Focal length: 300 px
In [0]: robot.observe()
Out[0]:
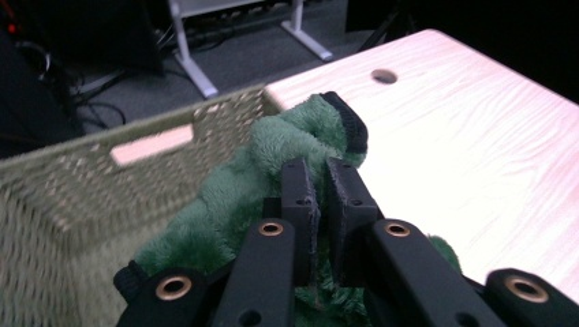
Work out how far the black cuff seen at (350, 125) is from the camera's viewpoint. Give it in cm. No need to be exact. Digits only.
14
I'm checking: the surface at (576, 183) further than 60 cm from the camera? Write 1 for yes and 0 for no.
0
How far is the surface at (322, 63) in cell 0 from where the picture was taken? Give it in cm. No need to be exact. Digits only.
178
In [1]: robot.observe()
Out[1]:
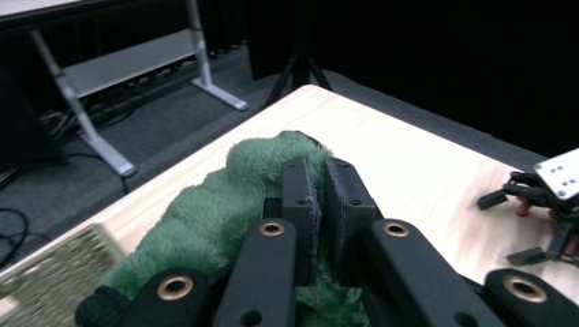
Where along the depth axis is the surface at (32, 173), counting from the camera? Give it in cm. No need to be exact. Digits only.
143
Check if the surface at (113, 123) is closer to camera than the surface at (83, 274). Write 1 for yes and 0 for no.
0
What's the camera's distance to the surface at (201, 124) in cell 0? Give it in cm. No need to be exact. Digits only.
32
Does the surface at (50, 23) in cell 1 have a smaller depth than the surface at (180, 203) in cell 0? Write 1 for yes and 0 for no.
0
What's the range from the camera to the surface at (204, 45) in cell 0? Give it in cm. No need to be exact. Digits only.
184
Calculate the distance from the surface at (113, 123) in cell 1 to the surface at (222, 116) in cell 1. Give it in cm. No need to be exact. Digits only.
63
